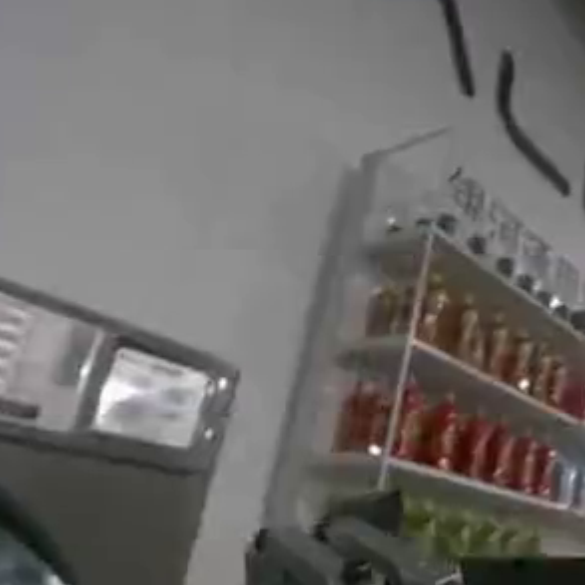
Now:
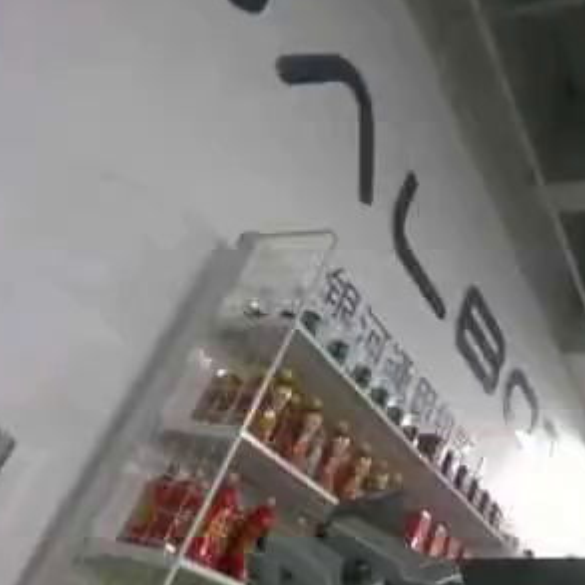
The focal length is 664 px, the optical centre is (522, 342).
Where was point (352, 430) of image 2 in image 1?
[507, 320]
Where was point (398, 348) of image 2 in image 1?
[531, 234]
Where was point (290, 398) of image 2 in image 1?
[444, 300]
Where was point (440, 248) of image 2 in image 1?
[552, 123]
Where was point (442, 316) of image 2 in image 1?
[567, 193]
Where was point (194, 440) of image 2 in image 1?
[372, 354]
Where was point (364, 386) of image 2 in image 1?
[508, 276]
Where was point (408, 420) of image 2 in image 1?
[556, 301]
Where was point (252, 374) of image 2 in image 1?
[406, 285]
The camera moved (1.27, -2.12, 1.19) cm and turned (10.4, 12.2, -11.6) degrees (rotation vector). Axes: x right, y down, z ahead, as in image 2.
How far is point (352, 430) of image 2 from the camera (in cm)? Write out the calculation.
In image 1: (507, 320)
Lens distortion: small
With the camera's turn undone = (507, 320) rotated by (-10.4, -12.2, 11.6) degrees = (355, 425)
Shift in y = 425 - 430 = -5 px, too small to triangulate
Depth: about 223.9 cm
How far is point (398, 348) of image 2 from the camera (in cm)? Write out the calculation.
In image 1: (531, 234)
Lens distortion: small
With the camera's turn undone = (531, 234) rotated by (-10.4, -12.2, 11.6) degrees = (399, 344)
Shift in y = 344 - 348 = -4 px, too small to triangulate
Depth: about 306.3 cm
